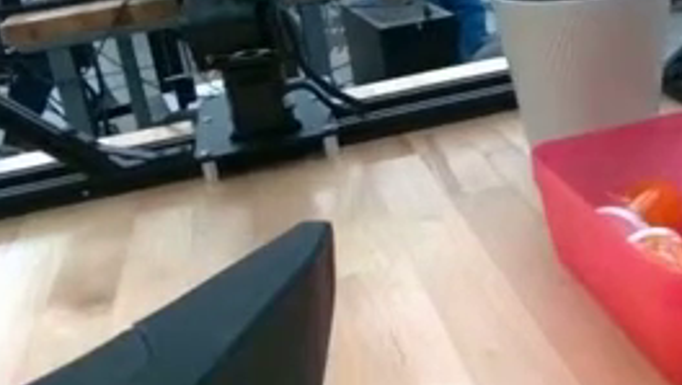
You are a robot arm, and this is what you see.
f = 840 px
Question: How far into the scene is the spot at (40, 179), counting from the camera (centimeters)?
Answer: About 77.3 centimeters

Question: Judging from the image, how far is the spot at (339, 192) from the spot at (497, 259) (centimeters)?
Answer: About 17.8 centimeters

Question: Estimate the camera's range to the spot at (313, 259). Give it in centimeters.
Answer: About 9.7 centimeters

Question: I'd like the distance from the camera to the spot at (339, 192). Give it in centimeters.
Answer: About 66.7 centimeters

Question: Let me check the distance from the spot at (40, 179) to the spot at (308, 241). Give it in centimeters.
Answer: About 72.0 centimeters

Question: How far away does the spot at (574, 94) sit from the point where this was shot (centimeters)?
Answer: About 57.5 centimeters

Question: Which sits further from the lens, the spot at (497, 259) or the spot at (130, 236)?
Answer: The spot at (130, 236)

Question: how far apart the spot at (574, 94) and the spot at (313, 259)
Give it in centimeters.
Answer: About 51.3 centimeters

